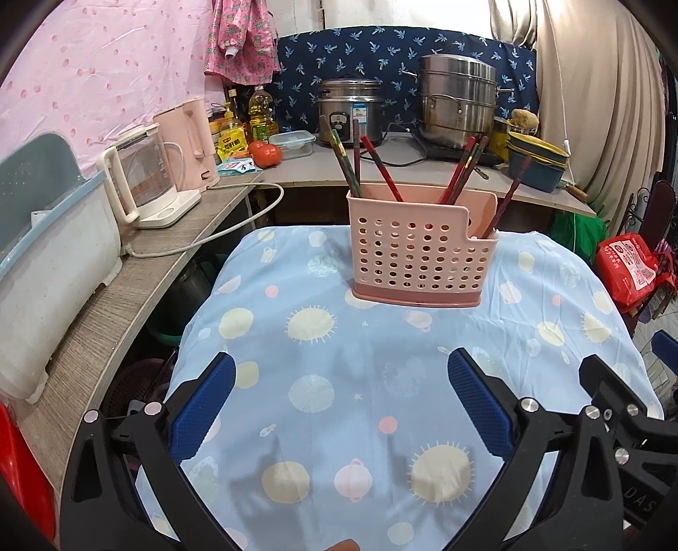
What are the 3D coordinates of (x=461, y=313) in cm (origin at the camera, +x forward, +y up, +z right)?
(32.1, -5.2, 16.3)

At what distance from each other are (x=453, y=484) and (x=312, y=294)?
306 mm

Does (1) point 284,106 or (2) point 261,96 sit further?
(1) point 284,106

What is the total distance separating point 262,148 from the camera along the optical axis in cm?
72.6

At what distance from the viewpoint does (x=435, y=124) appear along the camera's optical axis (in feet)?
2.310

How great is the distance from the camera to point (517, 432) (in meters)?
0.052

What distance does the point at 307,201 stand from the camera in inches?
31.77

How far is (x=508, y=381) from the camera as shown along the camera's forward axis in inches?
9.47

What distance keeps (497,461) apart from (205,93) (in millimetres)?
1328

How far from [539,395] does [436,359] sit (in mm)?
146

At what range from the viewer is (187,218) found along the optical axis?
0.475 metres

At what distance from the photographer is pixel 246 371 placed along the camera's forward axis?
28.1 cm

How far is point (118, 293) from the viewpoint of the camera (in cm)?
30.9

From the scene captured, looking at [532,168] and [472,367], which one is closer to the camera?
[472,367]

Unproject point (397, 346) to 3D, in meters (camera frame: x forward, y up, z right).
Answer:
(0.299, -0.085, 0.069)

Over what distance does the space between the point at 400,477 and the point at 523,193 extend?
0.748 metres

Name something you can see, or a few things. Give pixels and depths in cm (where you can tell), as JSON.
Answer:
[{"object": "steel steamer pot", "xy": [458, 102], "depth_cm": 60.4}, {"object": "pink perforated utensil holder", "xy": [418, 250], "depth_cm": 29.8}, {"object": "pink kettle", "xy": [191, 144], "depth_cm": 49.6}, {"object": "glass kettle", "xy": [144, 182]}, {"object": "rice cooker", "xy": [350, 112], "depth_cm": 76.1}, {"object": "blue planet-print cloth", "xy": [339, 403], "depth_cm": 25.1}]

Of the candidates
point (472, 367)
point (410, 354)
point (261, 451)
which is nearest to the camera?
point (472, 367)
